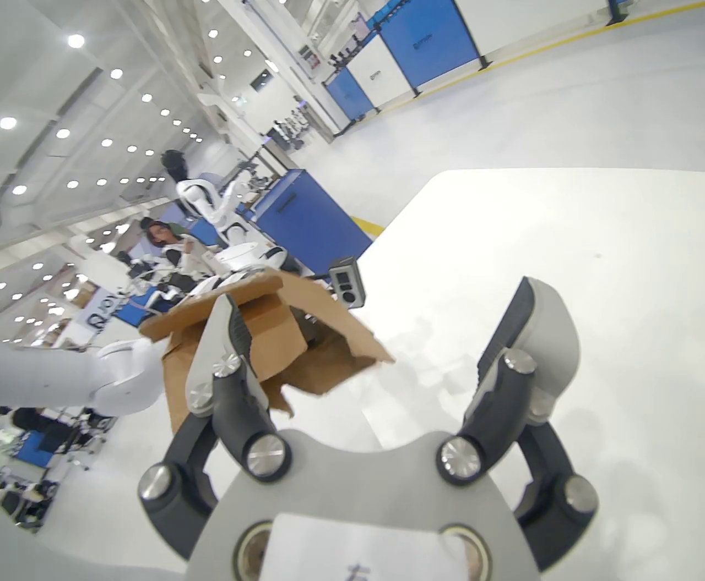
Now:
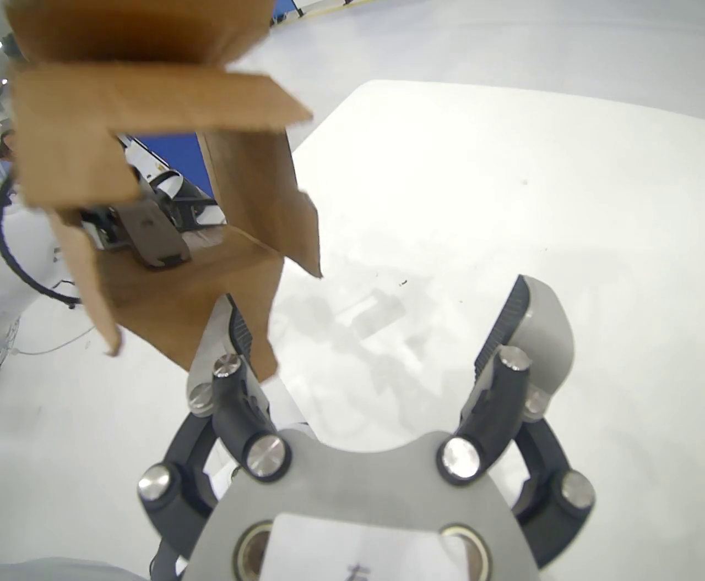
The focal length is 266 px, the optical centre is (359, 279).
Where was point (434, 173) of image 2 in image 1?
[506, 250]
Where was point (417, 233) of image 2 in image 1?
[494, 304]
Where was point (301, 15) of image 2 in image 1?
[378, 112]
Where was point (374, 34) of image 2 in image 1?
[443, 119]
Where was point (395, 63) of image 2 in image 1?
[465, 141]
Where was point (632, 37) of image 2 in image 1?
out of view
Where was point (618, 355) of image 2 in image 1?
[701, 424]
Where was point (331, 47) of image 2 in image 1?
[405, 136]
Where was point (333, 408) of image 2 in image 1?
hidden
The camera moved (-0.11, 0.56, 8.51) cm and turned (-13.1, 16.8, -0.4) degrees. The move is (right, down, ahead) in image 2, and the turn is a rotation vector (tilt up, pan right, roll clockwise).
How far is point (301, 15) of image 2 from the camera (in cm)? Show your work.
In image 1: (378, 112)
Lens distortion: too large to triangulate
Depth by eye ≈ 407.7 cm
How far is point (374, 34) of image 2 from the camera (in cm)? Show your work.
In image 1: (443, 119)
Lens distortion: too large to triangulate
Depth by eye ≈ 252.3 cm
